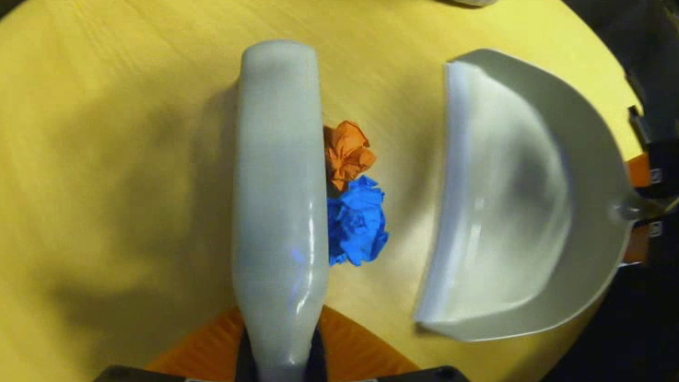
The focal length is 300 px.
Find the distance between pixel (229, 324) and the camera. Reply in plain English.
About 111 millimetres.
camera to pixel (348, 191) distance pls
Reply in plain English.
Pixel (348, 191) sits about 159 millimetres away.
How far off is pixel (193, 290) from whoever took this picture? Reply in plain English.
149 millimetres from the camera.
